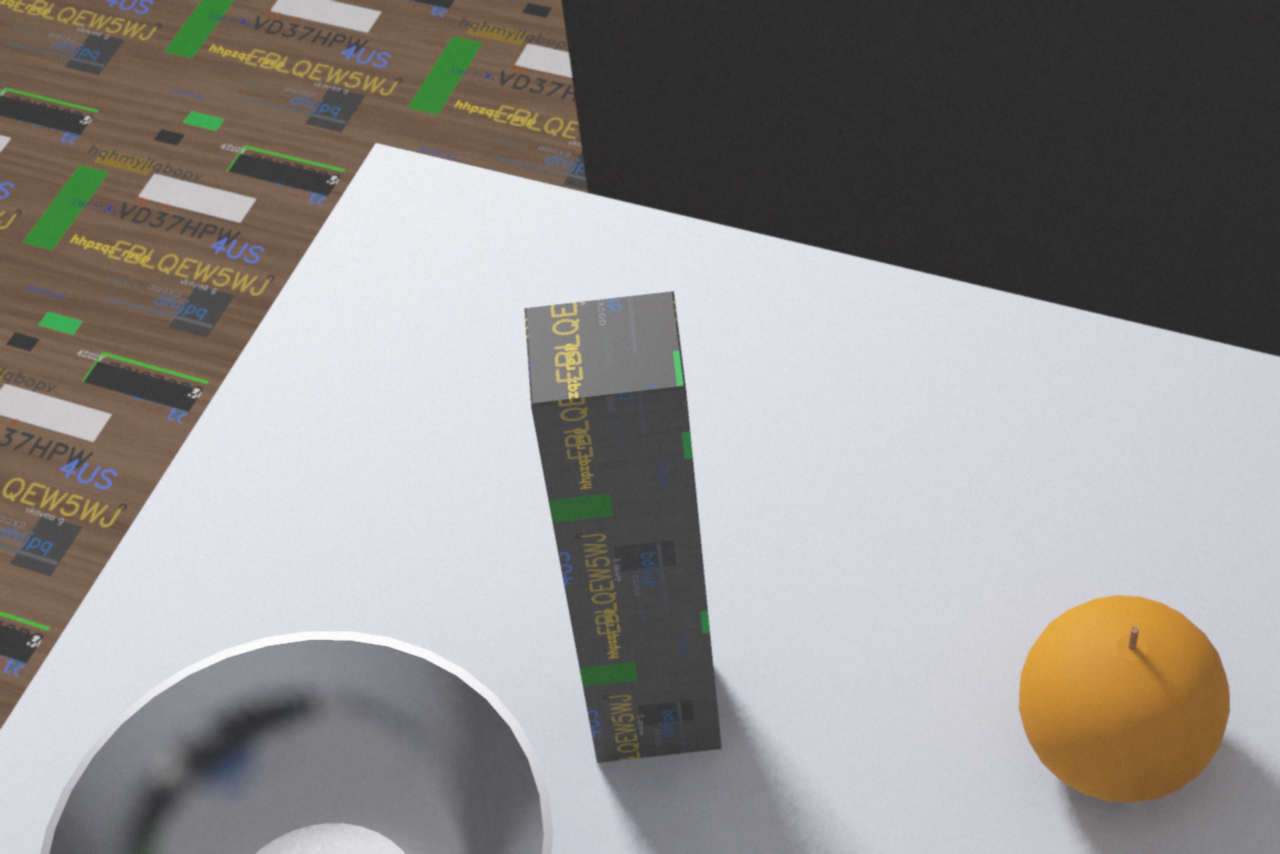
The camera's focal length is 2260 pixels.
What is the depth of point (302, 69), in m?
2.051
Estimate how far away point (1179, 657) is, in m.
0.723
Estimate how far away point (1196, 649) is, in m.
0.728
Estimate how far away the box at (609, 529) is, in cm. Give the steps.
Real span ≈ 4.3 cm
Edges: (555, 536), (698, 519)
Apparent span = √((698 - 555)² + (536 - 519)²) = 144 px
Depth = focal length · real span / apparent span = 2260 · 4.3 / 144 = 67.5 cm
